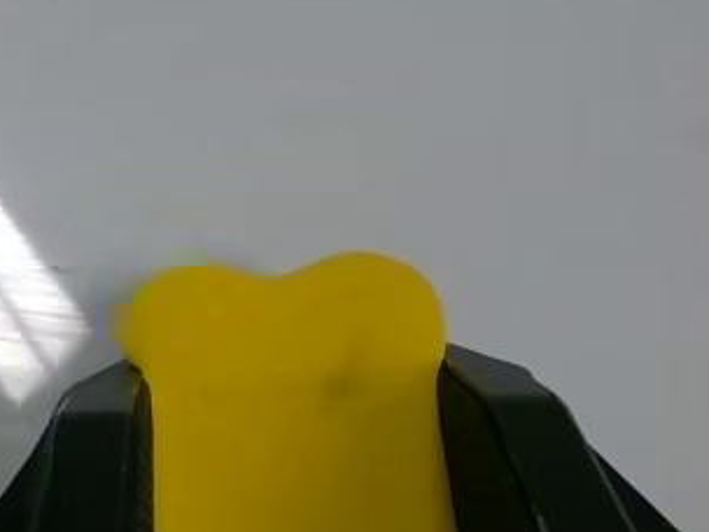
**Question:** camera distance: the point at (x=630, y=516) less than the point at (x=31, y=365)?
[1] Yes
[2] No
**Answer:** [1] Yes

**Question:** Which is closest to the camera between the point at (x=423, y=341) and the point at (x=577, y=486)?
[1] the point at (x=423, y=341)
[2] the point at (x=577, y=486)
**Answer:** [2] the point at (x=577, y=486)

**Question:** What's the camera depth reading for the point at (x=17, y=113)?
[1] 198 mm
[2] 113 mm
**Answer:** [2] 113 mm

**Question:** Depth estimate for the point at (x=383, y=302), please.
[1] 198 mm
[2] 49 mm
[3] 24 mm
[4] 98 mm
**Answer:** [4] 98 mm

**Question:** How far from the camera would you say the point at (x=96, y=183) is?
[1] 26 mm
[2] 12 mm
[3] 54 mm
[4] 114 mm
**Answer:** [4] 114 mm

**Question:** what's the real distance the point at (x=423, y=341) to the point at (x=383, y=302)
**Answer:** 6 mm

